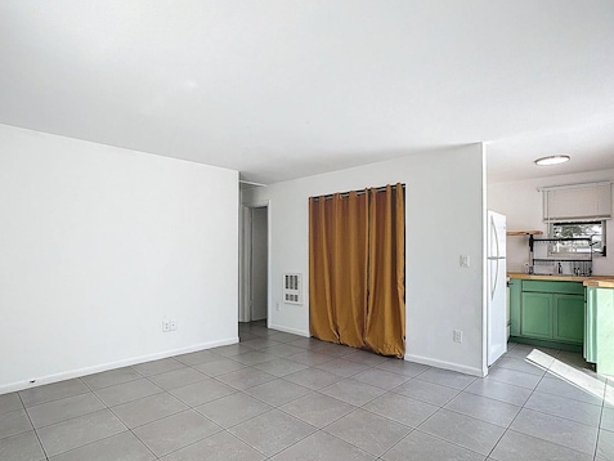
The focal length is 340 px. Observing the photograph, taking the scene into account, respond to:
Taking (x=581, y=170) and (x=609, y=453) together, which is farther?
(x=581, y=170)

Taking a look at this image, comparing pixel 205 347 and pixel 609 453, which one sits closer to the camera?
pixel 609 453

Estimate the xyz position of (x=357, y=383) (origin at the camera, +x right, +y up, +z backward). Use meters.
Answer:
(0.49, -1.51, -3.28)

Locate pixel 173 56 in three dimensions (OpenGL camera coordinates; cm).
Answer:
(-79, 101, -206)

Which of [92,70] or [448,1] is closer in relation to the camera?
[448,1]

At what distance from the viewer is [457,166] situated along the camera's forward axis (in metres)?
3.82

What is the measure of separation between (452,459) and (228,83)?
2824 millimetres

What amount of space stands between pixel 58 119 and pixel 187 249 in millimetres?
1921

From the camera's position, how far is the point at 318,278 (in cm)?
501

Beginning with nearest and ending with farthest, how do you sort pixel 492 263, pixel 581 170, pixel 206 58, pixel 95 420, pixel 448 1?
1. pixel 448 1
2. pixel 206 58
3. pixel 95 420
4. pixel 492 263
5. pixel 581 170

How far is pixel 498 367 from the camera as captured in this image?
3.79 metres

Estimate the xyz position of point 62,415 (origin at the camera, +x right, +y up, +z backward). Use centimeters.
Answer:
(-194, -147, -258)

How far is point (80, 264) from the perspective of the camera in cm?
350

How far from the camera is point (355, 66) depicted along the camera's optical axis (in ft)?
7.19

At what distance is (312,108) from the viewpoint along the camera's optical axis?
282 cm

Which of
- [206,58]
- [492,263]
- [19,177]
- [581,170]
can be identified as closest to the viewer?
[206,58]

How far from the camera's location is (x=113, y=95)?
8.44 feet

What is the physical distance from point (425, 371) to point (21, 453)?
3.50m

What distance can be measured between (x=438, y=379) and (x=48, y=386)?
3826 mm

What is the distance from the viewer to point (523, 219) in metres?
5.46

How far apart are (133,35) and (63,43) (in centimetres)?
41

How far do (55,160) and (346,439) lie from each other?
12.0ft

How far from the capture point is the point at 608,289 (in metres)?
3.64
